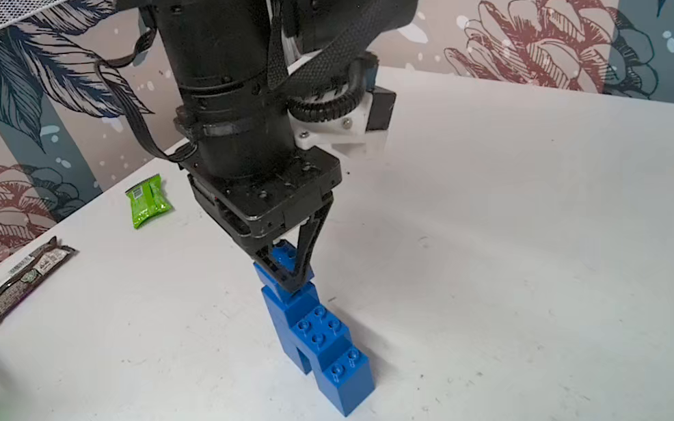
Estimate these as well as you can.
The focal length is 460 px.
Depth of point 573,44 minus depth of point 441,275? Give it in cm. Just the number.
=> 19.5
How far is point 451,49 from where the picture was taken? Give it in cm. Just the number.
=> 74.5
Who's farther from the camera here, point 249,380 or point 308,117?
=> point 249,380
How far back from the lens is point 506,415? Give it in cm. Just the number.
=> 34.0
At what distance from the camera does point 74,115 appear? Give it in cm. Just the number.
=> 66.6
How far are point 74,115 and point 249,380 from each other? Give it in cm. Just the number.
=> 51.4
